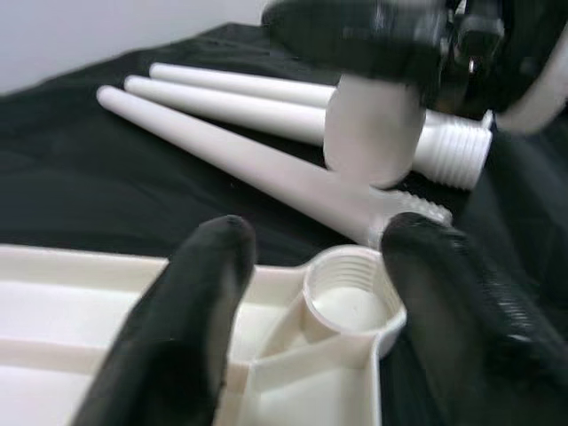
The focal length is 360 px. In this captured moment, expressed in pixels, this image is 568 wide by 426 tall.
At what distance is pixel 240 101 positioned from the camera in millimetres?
360

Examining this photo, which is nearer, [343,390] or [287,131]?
[343,390]

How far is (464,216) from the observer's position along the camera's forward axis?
0.26m

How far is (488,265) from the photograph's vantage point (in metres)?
0.07

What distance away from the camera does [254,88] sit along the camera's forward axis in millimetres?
393

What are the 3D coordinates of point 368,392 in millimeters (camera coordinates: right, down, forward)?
(34, 74, 147)

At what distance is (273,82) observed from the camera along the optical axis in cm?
39.0

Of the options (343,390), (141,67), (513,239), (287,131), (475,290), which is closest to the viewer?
(475,290)

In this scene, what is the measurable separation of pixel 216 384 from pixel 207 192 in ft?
0.79

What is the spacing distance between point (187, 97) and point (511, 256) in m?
0.34

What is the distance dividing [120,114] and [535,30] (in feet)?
1.33

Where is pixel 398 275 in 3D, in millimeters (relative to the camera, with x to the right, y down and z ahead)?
(28, 16, 88)

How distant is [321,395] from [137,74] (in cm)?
51.7

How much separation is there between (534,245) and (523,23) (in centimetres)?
18.7

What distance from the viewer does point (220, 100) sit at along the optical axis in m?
0.37

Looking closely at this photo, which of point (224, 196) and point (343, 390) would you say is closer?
point (343, 390)

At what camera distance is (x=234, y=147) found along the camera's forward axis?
287mm

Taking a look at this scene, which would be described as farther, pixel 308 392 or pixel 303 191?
pixel 303 191

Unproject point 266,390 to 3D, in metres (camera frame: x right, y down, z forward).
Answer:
(-0.008, 0.077, 0.155)

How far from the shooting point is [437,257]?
0.07 meters

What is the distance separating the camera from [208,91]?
1.262 feet

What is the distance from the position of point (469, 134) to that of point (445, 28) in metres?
0.19

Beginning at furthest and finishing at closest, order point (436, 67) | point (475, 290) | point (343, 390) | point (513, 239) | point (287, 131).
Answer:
point (287, 131) > point (513, 239) > point (343, 390) > point (436, 67) > point (475, 290)
